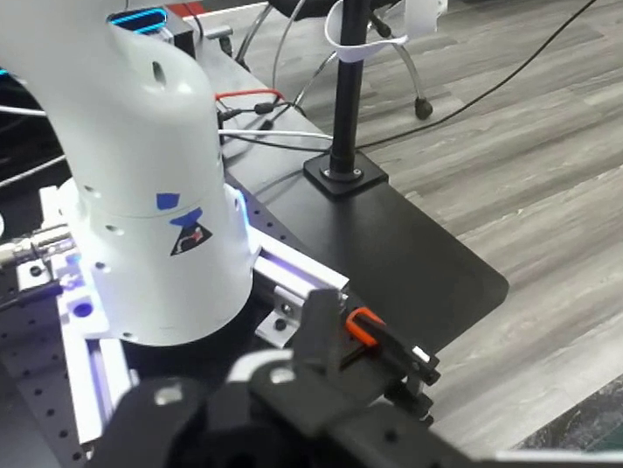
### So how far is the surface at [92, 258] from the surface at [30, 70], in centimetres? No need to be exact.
Around 17 cm.

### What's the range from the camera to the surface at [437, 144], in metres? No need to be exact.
That's 2.29 m.

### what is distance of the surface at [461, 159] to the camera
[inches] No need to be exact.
That's 88 in.

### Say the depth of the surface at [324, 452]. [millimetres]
It's roughly 95 mm from the lens.

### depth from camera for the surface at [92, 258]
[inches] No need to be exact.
Close to 21 in.

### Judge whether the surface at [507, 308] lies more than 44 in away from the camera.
Yep

